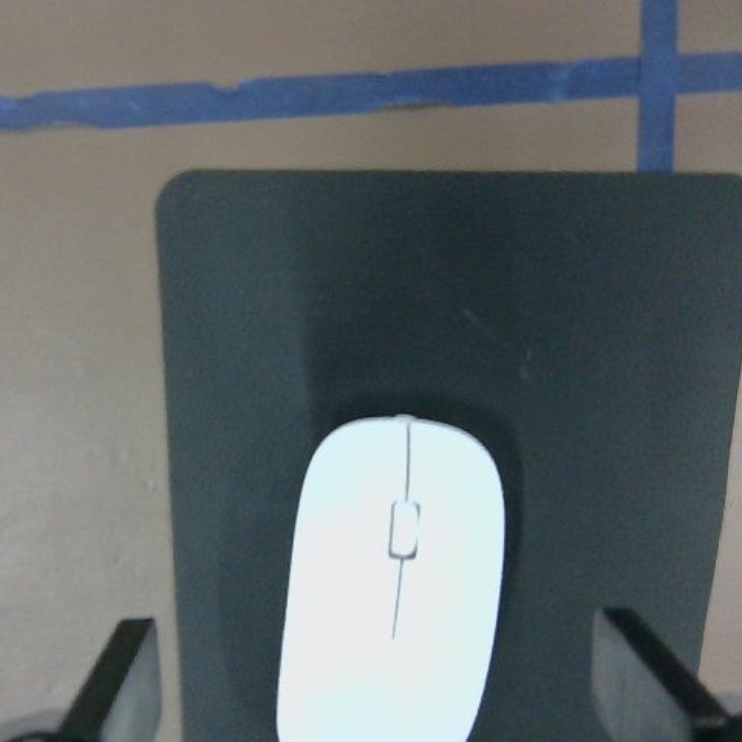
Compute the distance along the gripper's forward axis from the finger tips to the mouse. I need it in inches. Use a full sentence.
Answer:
The fingertips would draw even with the mouse after a forward move of 1.1 inches.
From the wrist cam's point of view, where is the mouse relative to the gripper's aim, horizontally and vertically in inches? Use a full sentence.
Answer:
The planar move that aligns the end effector with the mouse is 0.3 inches right and 0.1 inches up.
